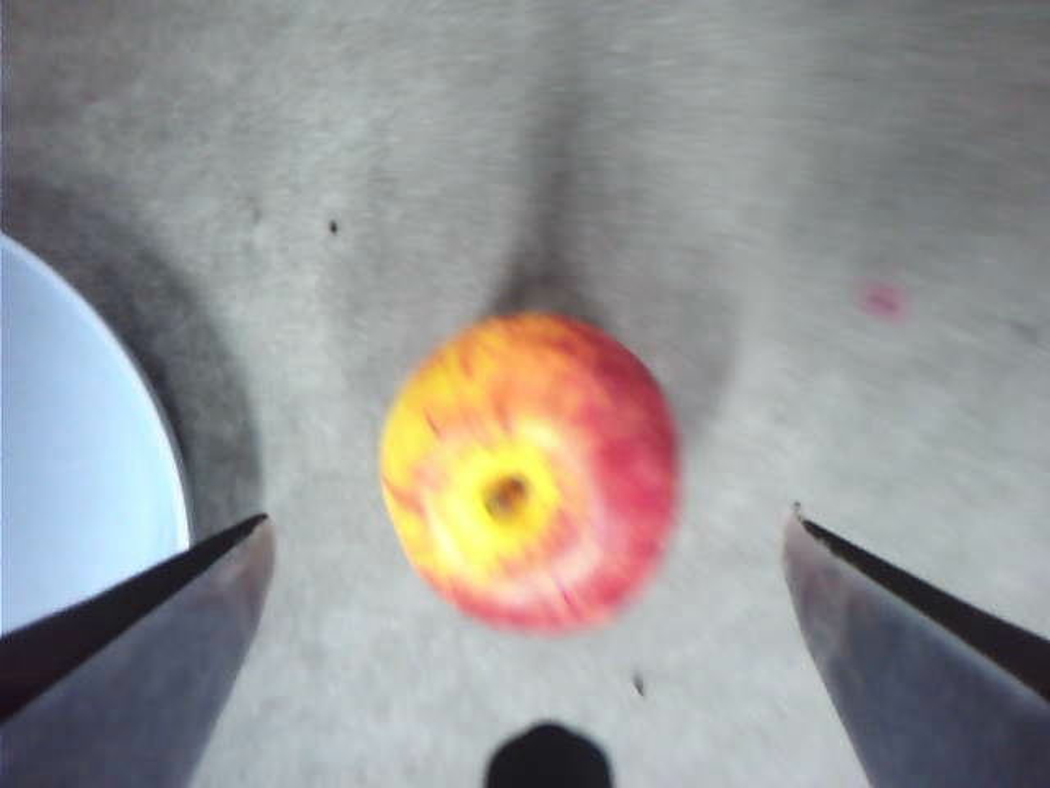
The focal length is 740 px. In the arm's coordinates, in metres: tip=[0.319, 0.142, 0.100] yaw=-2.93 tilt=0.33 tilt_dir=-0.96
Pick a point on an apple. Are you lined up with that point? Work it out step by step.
Apple: at (530, 450)
Where the gripper would land: (552, 502)
Gap right in the image ≈ -0.005 m
Gap up in the image ≈ 0.012 m
Image right, in the arm's axes = (cos(yaw), sin(yaw)) = (cos(-2.93), sin(-2.93)) = (-0.978, -0.210)
Image up, in the arm's axes = (-sin(yaw), cos(yaw)) = (0.210, -0.978)
Move = gap right × image right + gap up × image up = -0.005 × (-0.978, -0.210) + 0.012 × (0.210, -0.978) = (0.007, -0.011) m
New position = tip + move = (0.319, 0.142) + (0.007, -0.011) = (0.326, 0.131) m
Distance to move = √(0.007² + (-0.011)²) = 0.013 m
Lined up (within 0.02 m)? 0.013 < 0.02, so yes
